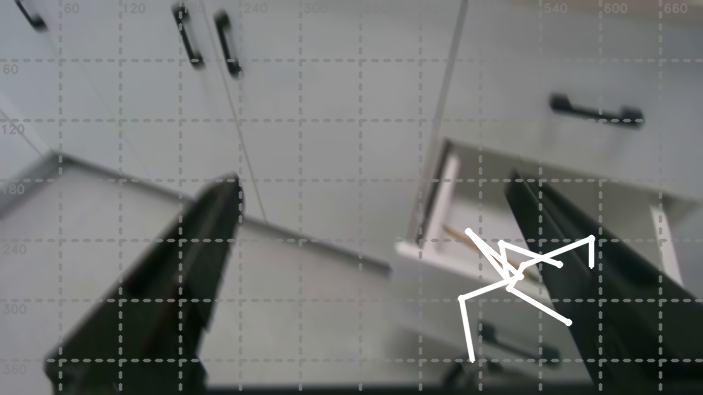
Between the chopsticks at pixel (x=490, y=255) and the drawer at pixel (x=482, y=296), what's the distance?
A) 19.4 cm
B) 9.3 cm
A
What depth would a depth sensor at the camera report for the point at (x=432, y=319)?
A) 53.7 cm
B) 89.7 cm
A
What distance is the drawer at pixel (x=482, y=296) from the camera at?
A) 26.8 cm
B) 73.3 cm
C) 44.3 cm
C
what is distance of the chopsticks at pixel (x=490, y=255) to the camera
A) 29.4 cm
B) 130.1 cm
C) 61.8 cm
C
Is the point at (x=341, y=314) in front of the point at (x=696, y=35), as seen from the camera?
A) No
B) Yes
A
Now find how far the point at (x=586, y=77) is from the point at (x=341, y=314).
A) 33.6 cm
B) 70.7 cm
B
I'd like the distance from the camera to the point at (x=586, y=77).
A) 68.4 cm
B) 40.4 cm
B
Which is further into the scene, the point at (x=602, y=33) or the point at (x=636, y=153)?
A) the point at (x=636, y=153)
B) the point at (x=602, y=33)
A
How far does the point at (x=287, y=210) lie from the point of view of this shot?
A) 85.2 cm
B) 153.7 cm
A
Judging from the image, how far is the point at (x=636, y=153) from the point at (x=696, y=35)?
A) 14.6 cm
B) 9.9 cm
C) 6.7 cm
A
